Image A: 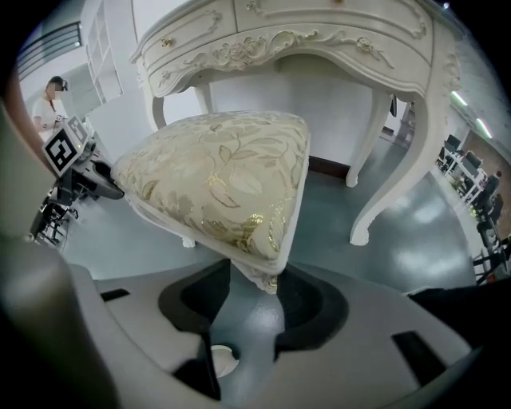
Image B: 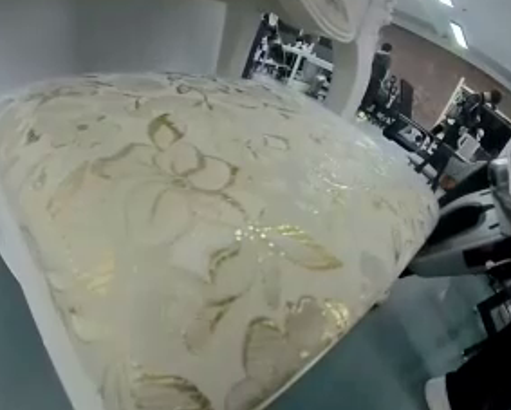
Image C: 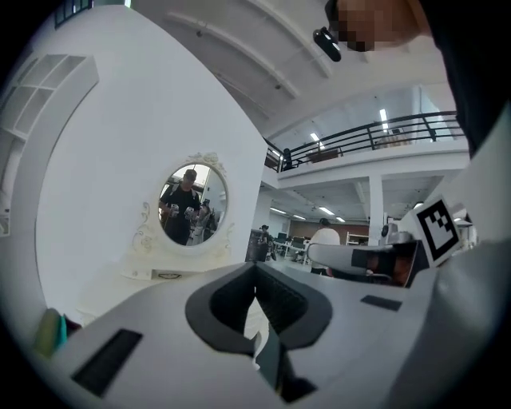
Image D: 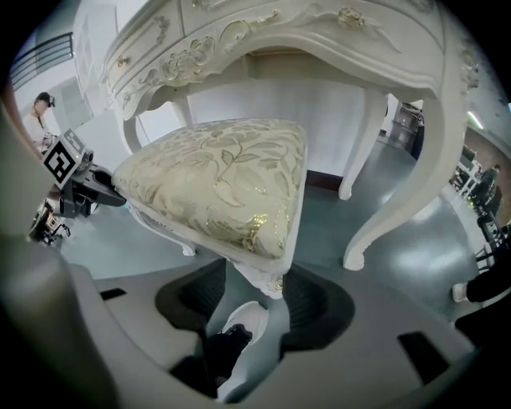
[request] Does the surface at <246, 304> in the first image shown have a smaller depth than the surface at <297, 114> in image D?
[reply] Yes.
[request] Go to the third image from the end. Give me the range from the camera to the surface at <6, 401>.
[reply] 222 millimetres.
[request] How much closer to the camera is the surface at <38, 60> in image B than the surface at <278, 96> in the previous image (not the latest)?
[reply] 2973 millimetres.
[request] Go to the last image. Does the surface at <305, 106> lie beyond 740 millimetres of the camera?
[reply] No.
